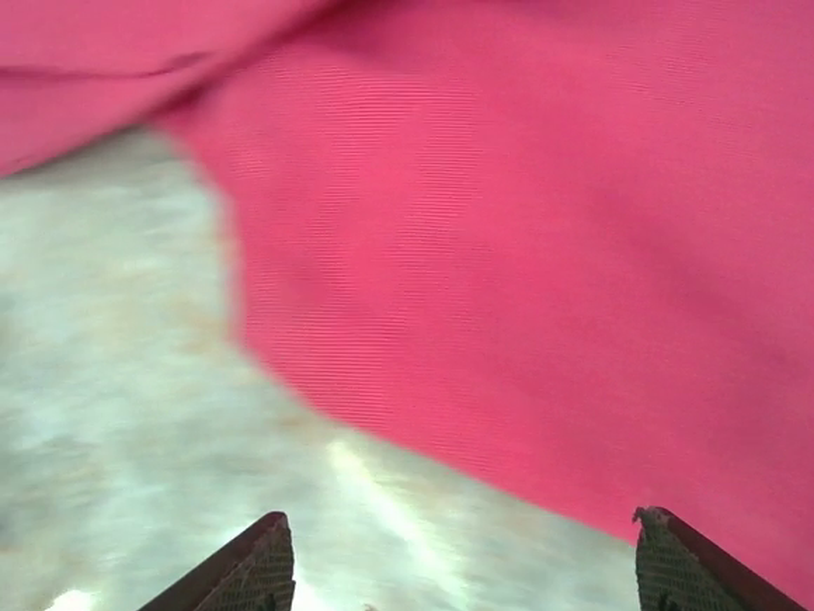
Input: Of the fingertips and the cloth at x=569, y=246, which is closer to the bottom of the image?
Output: the fingertips
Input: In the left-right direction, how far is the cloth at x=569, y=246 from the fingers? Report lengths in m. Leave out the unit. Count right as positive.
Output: +0.037
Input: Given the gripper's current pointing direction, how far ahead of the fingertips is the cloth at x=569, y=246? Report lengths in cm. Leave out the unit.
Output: 11.3
